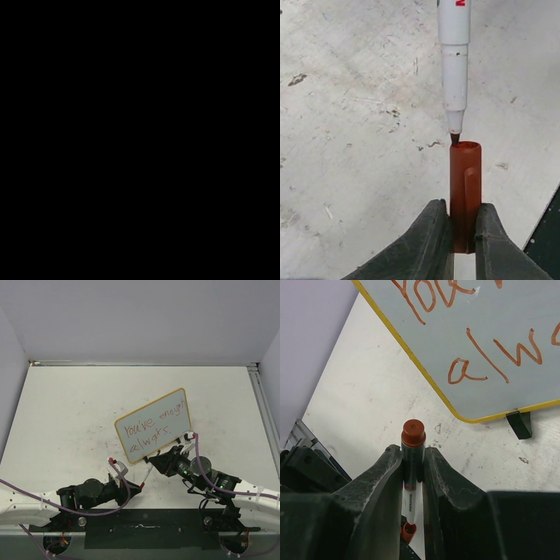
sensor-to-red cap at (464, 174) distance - 5.4 inches
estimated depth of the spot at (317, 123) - 8.8 inches
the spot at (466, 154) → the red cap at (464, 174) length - 0.3 inches
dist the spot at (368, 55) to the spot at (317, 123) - 2.1 inches
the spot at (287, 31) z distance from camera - 9.5 inches
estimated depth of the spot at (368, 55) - 9.9 inches
